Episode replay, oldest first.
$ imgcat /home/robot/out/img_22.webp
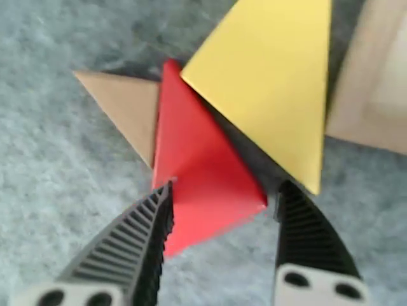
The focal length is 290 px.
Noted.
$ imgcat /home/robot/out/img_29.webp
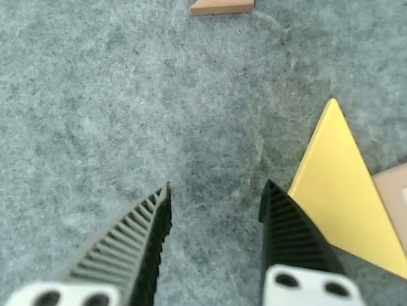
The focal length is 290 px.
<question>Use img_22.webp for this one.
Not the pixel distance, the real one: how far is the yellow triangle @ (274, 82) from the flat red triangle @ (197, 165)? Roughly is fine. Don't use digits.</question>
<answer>Four centimetres</answer>
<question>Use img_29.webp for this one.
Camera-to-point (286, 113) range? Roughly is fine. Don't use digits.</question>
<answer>Fifteen centimetres</answer>
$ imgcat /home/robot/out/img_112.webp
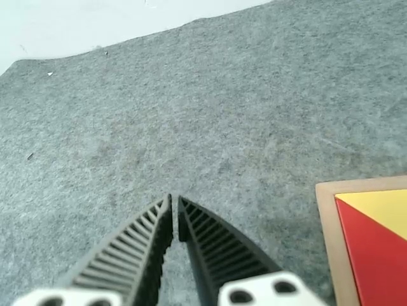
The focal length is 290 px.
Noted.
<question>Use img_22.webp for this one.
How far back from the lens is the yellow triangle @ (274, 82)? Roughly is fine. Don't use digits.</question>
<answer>Ten centimetres</answer>
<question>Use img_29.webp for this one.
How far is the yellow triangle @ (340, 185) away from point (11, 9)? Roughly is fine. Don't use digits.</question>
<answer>Twenty-two centimetres</answer>
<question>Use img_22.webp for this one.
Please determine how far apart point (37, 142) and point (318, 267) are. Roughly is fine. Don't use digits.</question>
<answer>Thirteen centimetres</answer>
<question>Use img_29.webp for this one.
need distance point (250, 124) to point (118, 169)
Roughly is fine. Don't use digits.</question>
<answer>Eight centimetres</answer>
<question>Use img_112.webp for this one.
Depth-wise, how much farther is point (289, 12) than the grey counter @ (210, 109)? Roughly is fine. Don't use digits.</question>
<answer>Five centimetres</answer>
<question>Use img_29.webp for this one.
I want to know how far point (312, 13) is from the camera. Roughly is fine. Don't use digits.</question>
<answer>Fifteen centimetres</answer>
